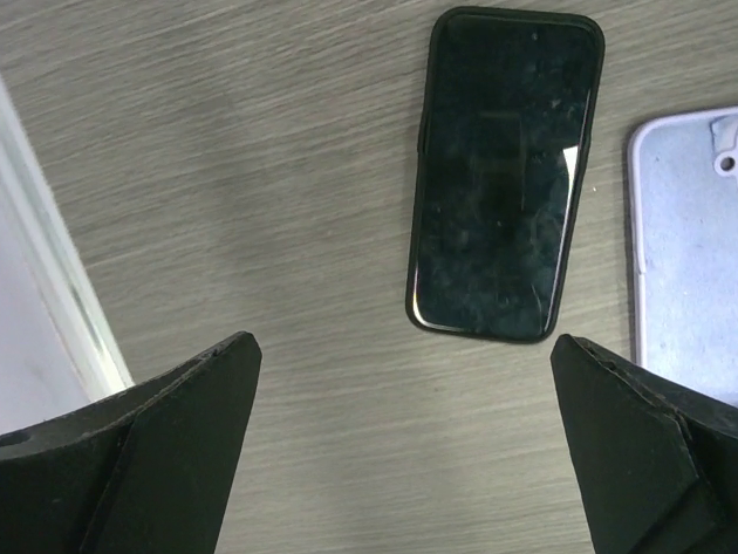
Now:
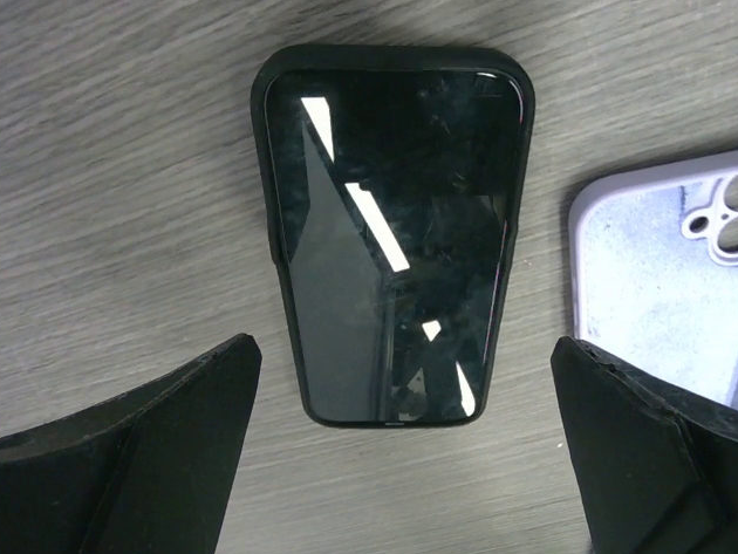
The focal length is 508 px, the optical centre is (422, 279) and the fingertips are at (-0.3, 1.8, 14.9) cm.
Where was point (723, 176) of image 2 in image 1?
out of view
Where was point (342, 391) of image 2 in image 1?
[439, 301]
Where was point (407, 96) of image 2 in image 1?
[524, 38]
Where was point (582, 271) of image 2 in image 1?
[639, 201]
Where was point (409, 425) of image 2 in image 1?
[488, 339]
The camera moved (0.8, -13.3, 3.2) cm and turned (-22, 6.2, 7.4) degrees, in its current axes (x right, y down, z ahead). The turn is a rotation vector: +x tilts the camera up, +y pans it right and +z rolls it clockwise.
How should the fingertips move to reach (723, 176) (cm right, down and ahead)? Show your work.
Match in image 1: out of view, so can't triangulate
Estimated depth ≈ 15.1 cm
Right of the camera = (x − centre x) × depth / focal length = (723 − 422) × 15.1 / 508 = 8.9 cm
Down from the camera = (y − centre y) × depth / focal length = (176 − 279) × 15.1 / 508 = -3.1 cm
Offset = (right, down, depth) − fingertips = (8.9, -3.1, 15.1) − (-0.3, 1.8, 14.9) = (9.2, -4.9, 0.2) cm
Between the fingers? no
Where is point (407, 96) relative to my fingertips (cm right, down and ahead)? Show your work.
Match in image 1: (524, 38)
Lens distortion: small
Without the rotation = (524, 38) rotated by (22, -6.2, -7.4) degrees = (435, -278)
Disparity in y = -278 − 96 = -374 px
Pixels from centre = -278 − 279 = -557 px
Depth = (focal length × move down − pixels from centre × move ahead) / disparity = (508 × (-13.3) − (-557) × 3.2) / (-374) = (-6756.4 − (-1782.4)) / (-374) = -4974 / (-374) = 13.3 cm
Right of the camera = (x − centre x) × depth / focal length = (407 − 422) × 13.3 / 508 = -0.4 cm
Down from the camera = (y − centre y) × depth / focal length = (96 − 279) × 13.3 / 508 = -4.8 cm
Offset = (right, down, depth) − fingertips = (-0.4, -4.8, 13.3) − (-0.3, 1.8, 14.9) = (-0.1, -6.6, -1.6) cm
Between the fingers? no
